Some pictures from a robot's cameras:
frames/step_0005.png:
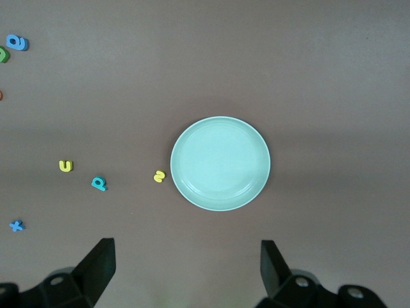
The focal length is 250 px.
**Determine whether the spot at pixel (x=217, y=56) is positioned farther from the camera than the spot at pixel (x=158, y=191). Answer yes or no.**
no

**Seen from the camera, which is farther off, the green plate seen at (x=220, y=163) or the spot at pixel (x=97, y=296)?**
green plate seen at (x=220, y=163)

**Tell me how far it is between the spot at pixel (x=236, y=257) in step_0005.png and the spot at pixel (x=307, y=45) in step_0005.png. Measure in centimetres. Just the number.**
47.5

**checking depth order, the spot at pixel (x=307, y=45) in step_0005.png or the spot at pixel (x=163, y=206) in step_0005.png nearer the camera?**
spot at pixel (x=307, y=45) in step_0005.png

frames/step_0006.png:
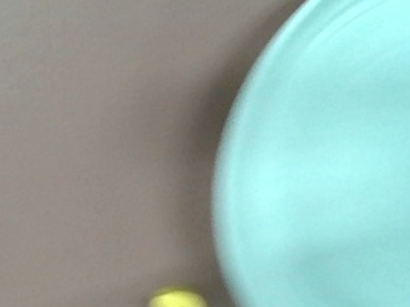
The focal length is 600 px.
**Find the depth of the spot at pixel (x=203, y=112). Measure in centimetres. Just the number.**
24.7

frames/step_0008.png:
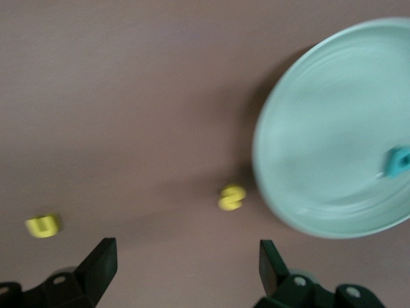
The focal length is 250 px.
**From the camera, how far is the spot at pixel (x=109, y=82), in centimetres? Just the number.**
21.9

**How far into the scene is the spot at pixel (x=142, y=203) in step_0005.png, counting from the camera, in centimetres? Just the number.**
54.9

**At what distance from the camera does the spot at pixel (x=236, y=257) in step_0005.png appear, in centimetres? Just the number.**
58.4

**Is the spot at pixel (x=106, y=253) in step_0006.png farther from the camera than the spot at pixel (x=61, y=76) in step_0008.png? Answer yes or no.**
yes

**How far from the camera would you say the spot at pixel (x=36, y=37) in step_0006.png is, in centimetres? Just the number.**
23.4

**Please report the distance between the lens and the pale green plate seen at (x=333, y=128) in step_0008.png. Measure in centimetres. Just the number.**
23.7

